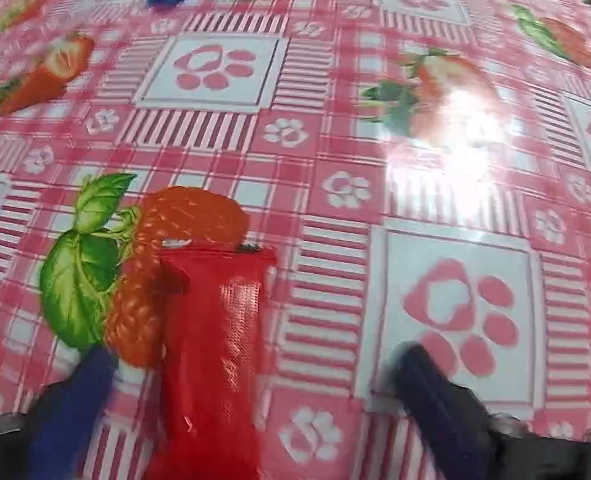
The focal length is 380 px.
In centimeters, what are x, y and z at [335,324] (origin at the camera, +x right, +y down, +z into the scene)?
(1.4, 2.9, 12.8)

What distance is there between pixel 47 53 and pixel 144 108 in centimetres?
13.1

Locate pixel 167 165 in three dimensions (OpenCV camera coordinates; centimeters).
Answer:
(-5.7, -3.3, 16.1)

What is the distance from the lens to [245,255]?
122 mm

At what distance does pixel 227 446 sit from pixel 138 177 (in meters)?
0.119

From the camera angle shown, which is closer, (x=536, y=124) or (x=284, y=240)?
(x=284, y=240)

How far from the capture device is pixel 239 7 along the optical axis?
227mm

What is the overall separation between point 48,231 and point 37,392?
0.073 metres

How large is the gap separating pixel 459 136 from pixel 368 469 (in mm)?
150

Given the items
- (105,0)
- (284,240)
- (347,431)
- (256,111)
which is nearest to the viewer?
(347,431)

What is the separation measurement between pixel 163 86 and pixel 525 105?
0.208 m

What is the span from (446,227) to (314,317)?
0.214 feet

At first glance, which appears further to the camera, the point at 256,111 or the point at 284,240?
the point at 256,111

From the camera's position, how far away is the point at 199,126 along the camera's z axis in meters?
0.172

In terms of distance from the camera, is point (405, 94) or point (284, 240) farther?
point (405, 94)

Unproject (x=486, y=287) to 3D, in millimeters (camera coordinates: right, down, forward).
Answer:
(75, 18, 134)

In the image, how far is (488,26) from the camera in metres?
0.226

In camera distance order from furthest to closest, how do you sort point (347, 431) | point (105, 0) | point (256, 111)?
point (105, 0) > point (256, 111) > point (347, 431)

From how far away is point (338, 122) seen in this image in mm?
172

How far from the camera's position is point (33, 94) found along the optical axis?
192 millimetres

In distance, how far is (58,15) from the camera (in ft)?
0.814

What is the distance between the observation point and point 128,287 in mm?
133

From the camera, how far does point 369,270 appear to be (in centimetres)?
13.7
